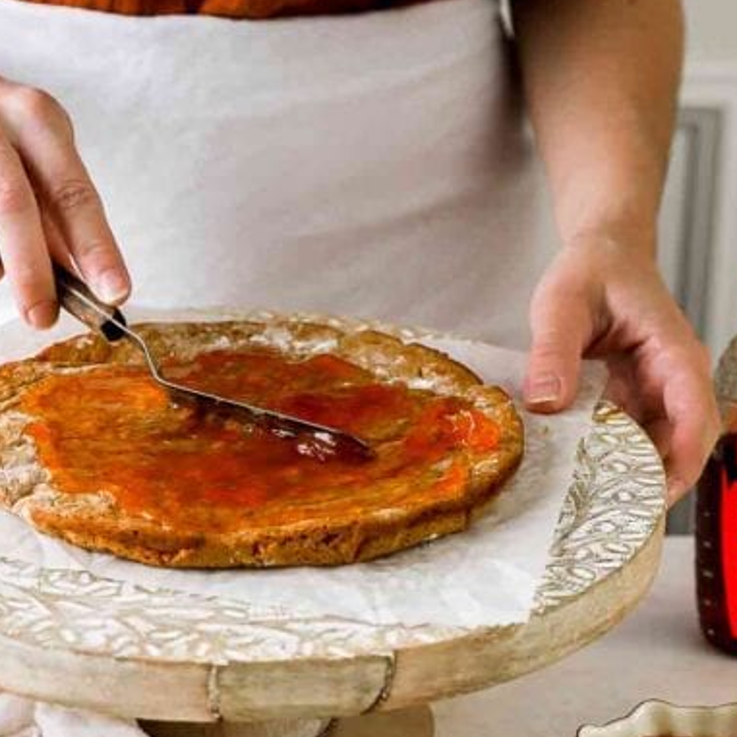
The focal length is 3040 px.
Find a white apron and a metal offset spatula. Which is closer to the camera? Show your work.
White apron: at (206, 180), depth ≈ 148.8 cm
Metal offset spatula: at (188, 393), depth ≈ 121.3 cm
Compare the depths: 121.3 < 148.8
Answer: metal offset spatula
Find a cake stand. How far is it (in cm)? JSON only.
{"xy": [231, 666], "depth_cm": 103.8}
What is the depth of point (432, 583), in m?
1.099
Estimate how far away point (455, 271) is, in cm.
158.2
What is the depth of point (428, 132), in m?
1.533
